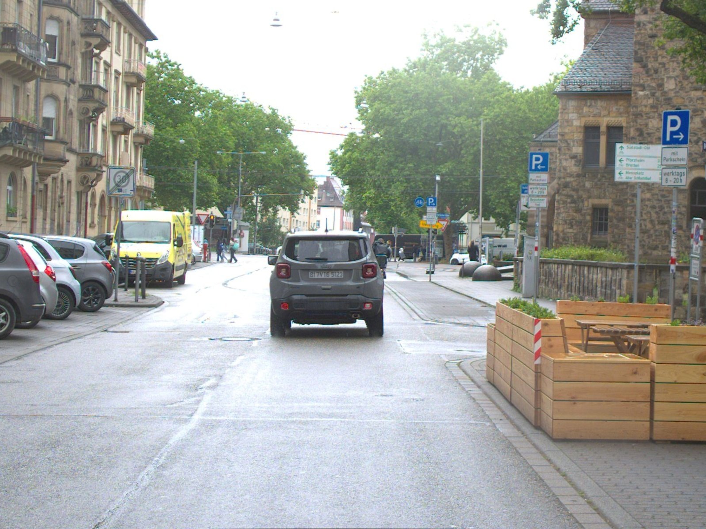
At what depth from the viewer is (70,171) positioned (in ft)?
236

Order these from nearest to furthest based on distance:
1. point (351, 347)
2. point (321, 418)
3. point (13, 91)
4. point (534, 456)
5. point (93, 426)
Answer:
1. point (534, 456)
2. point (93, 426)
3. point (321, 418)
4. point (351, 347)
5. point (13, 91)

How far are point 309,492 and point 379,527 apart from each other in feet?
3.46

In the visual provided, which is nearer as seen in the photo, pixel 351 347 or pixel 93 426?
pixel 93 426

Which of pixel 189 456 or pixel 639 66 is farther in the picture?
pixel 639 66

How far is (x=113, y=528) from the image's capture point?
8249mm

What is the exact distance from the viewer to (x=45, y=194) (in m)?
69.4

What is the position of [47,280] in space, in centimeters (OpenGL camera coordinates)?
(-445, -23, -2196)

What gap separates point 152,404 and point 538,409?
370 cm

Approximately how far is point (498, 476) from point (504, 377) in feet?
18.7

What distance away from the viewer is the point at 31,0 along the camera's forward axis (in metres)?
63.6

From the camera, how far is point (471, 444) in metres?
11.7

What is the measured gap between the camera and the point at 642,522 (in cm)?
841

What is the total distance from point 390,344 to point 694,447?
11.1 metres

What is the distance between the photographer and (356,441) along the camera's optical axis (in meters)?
11.8

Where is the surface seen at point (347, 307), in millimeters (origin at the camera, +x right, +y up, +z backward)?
(-84, -643, -22787)

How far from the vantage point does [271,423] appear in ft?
41.9

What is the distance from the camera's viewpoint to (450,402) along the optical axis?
14.8 metres

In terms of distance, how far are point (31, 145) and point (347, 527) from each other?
5312 cm

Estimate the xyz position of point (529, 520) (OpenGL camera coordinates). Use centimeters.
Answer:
(100, -144, -858)

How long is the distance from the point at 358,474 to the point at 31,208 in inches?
2220

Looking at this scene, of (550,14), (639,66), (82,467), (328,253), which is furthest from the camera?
(639,66)

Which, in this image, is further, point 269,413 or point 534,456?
point 269,413
